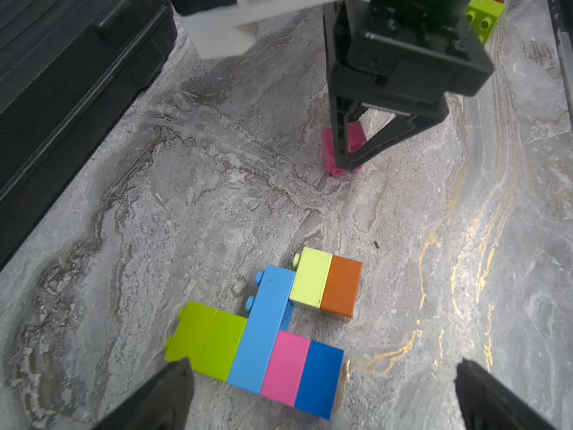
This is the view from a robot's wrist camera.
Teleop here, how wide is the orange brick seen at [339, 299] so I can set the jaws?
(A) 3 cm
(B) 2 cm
B

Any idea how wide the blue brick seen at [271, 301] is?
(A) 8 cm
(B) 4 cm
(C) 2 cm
C

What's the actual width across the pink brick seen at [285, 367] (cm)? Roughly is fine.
2 cm.

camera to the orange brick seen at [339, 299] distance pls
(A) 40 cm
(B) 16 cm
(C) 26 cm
B

